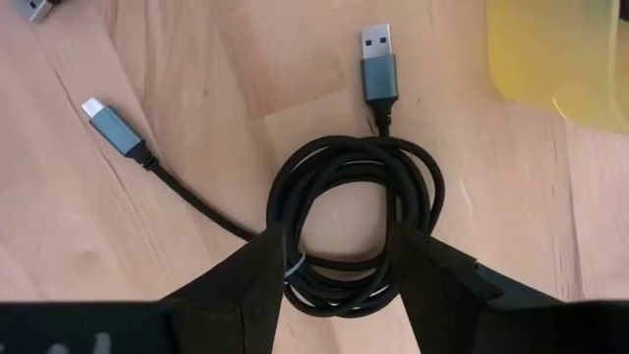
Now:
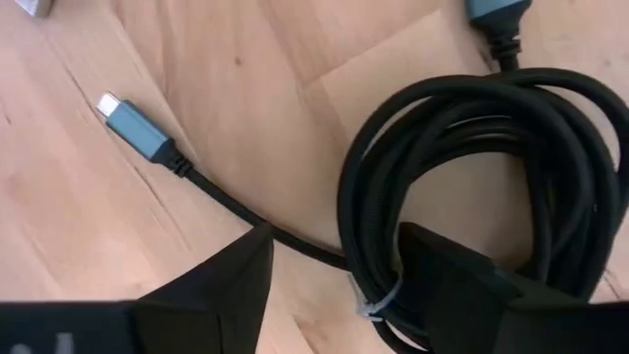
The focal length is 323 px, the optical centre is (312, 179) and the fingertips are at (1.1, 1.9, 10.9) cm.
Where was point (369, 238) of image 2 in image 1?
[286, 230]
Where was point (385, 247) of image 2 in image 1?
[295, 237]
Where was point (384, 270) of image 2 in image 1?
[294, 252]
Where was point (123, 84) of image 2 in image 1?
[106, 91]
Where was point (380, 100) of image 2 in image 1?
[303, 139]
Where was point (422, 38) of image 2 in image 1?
[334, 105]
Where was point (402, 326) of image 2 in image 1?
[302, 289]
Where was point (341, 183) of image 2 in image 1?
[271, 194]
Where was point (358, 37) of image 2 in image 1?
[294, 94]
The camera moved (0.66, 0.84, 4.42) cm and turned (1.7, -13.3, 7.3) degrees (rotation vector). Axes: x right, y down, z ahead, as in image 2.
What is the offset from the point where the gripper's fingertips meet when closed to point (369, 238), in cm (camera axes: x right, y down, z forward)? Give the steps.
Match in image 1: (286, 230)
Lens distortion: small
Without the rotation = (286, 230) rotated by (-1.7, 13.3, -7.3) degrees = (369, 239)
Disparity in y = 239 − 238 = 1 px, too small to triangulate
Estimated depth ≈ 9.6 cm
Right of the camera = (x − centre x) × depth / focal length = (369 − 312) × 9.6 / 323 = 1.7 cm
Down from the camera = (y − centre y) × depth / focal length = (238 − 179) × 9.6 / 323 = 1.8 cm
From the fingertips = (right, down, depth) − fingertips = (1.7, 1.8, 9.6) − (1.1, 1.9, 10.9) = (0.6, -0.1, -1.3) cm
Is that point where the fingertips would close? yes
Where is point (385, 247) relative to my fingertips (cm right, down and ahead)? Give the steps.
Match in image 1: (295, 237)
Lens distortion: small
Without the rotation = (295, 237) rotated by (-1.7, 13.3, -7.3) degrees = (379, 245)
Disparity in x = 379 − 385 = -6 px, too small to triangulate
Estimated depth ≈ 9.8 cm
Right of the camera = (x − centre x) × depth / focal length = (385 − 312) × 9.8 / 323 = 2.2 cm
Down from the camera = (y − centre y) × depth / focal length = (247 − 179) × 9.8 / 323 = 2.1 cm
From the fingertips = (right, down, depth) − fingertips = (2.2, 2.1, 9.8) − (1.1, 1.9, 10.9) = (1.1, 0.2, -1.1) cm
Is that point where the fingertips would close? yes
